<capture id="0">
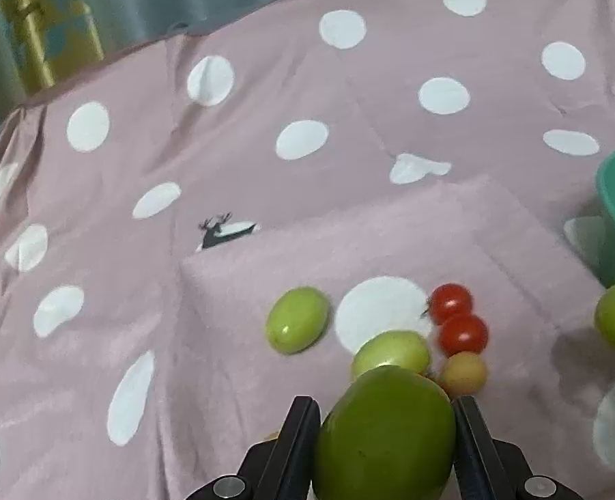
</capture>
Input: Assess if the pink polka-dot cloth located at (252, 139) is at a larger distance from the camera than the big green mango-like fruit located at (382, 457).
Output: yes
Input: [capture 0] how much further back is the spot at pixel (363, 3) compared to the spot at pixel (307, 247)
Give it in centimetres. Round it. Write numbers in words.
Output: twenty-three centimetres
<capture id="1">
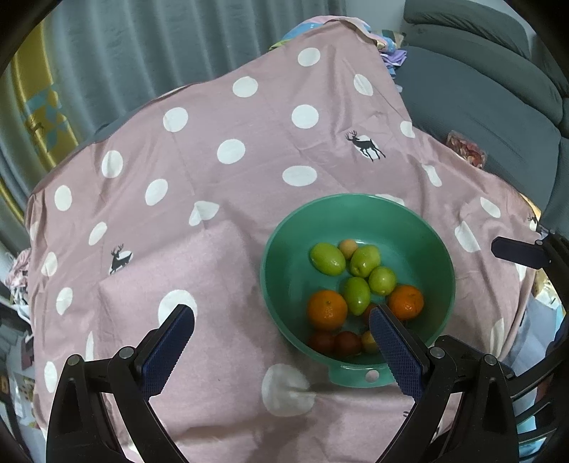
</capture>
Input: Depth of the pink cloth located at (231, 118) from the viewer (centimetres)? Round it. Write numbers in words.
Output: forty-eight centimetres
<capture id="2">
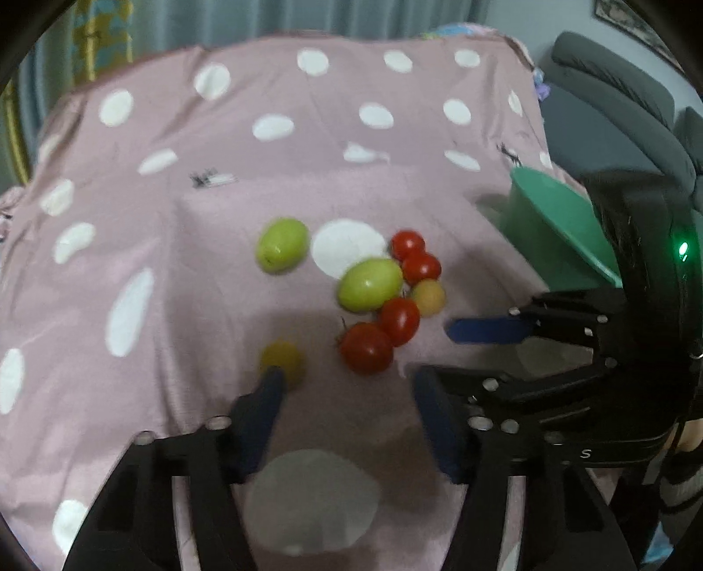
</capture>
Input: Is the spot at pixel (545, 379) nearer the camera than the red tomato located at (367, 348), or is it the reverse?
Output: the spot at pixel (545, 379)
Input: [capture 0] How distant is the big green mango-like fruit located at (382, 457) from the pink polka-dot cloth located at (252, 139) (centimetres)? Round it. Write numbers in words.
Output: fifty-one centimetres
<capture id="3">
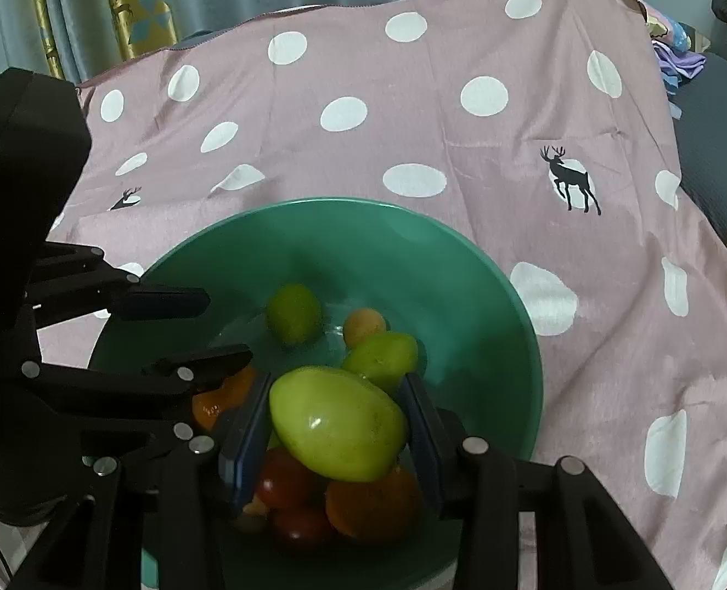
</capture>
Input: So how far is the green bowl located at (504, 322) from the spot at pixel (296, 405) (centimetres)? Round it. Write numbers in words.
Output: ten centimetres
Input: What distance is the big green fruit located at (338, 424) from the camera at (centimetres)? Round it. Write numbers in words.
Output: nine centimetres
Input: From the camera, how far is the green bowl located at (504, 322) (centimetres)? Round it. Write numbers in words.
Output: fourteen centimetres
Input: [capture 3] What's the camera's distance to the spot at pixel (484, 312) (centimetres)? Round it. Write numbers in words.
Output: sixteen centimetres
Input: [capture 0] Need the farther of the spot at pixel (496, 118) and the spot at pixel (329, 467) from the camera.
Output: the spot at pixel (496, 118)
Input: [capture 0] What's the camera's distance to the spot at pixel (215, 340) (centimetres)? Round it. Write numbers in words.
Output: twenty-nine centimetres
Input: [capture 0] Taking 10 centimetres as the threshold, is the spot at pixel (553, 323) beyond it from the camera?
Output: yes
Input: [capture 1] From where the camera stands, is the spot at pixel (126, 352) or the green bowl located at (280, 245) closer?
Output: the spot at pixel (126, 352)
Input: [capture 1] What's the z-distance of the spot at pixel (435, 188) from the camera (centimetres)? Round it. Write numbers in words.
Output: thirty-nine centimetres
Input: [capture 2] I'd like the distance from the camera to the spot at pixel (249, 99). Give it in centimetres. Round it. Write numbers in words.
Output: thirty-seven centimetres
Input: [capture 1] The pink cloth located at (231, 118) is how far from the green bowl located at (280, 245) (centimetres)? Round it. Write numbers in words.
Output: forty-one centimetres
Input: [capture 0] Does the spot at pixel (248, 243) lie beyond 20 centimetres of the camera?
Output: yes
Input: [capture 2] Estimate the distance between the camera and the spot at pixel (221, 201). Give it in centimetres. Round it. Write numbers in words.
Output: twenty-two centimetres
